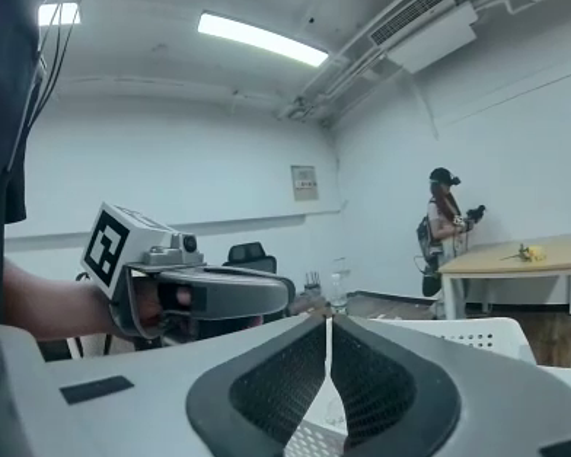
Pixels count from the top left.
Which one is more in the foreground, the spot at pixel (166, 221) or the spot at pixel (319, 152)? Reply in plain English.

the spot at pixel (166, 221)

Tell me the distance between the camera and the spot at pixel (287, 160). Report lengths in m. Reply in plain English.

I'd estimate 3.25 m.

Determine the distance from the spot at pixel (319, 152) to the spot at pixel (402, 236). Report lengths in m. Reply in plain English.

My estimate is 1.92 m.

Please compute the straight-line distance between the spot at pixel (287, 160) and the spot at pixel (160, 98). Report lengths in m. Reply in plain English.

1.98 m or so.

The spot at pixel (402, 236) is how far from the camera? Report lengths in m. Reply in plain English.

Estimated at 2.62 m.

